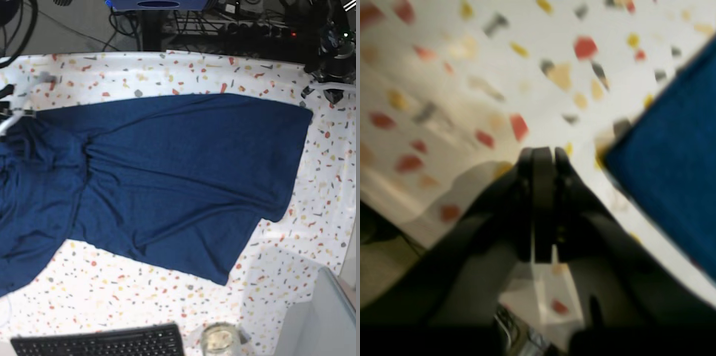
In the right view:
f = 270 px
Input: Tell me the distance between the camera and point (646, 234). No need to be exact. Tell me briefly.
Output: Along the camera's viewing axis, point (646, 234) is 6 inches out.
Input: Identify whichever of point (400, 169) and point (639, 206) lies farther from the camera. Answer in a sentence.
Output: Between point (400, 169) and point (639, 206), the one lying at greater depth is point (639, 206).
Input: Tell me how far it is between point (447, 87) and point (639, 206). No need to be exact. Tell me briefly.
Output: The 3D distance between point (447, 87) and point (639, 206) comes to 5 inches.
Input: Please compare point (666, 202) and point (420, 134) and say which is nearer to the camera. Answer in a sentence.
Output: Comparing point (666, 202) and point (420, 134), the smaller distance from the camera belongs to point (420, 134).
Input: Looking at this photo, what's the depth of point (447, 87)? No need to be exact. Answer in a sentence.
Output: The distance from the camera to point (447, 87) comes out to 5 inches.
